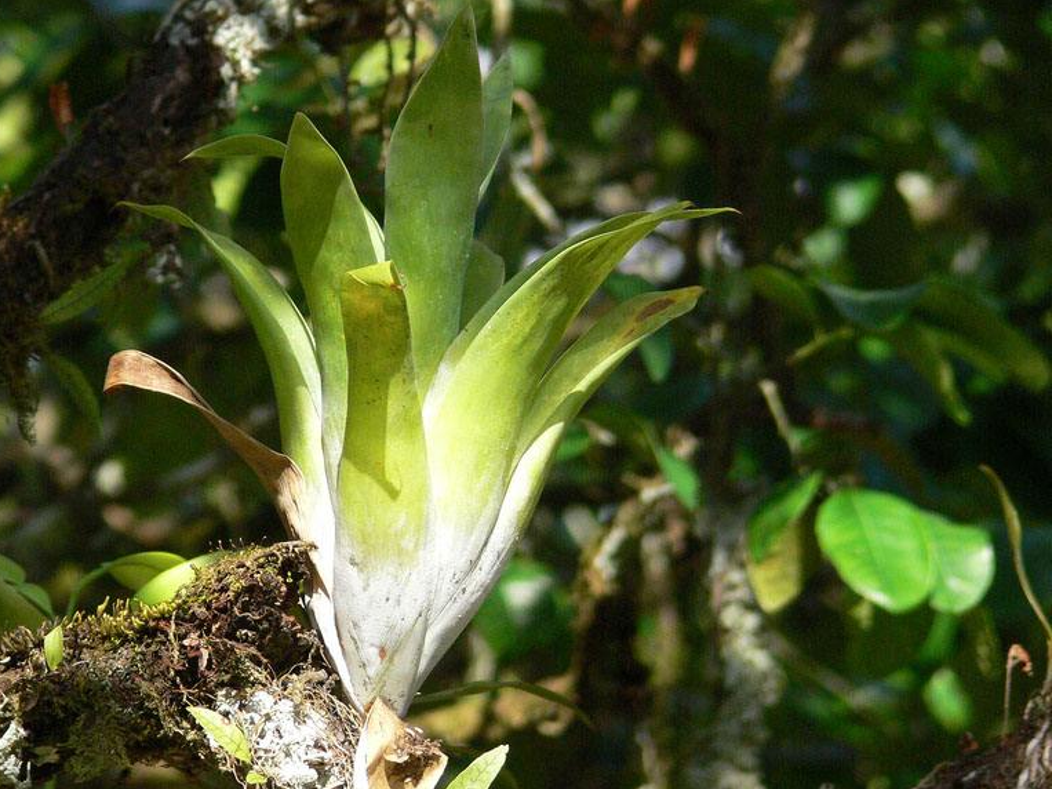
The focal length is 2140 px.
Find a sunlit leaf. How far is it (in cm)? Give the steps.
Location: (443, 184)
Edge pixels: (419, 382), (465, 11)
Size in the image = sqrt((465 - 419)**2 + (382 - 11)**2) = 374 px
Actual size ~ 17.1 cm
Depth = focal length * actual size / size in the image = 2140 * 17.1 / 374 = 97.8 cm
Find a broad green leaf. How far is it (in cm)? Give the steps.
Location: (379, 490)
Edge pixels: (379, 266), (392, 706)
Size in the image = sqrt((392 - 379)**2 + (706 - 266)**2) = 440 px
Actual size ~ 18.9 cm
Depth = focal length * actual size / size in the image = 2140 * 18.9 / 440 = 91.9 cm
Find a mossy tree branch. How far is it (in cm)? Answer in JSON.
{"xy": [71, 236], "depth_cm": 108.2}
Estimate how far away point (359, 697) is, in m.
0.929
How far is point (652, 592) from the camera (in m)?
1.606
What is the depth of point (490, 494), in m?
0.940
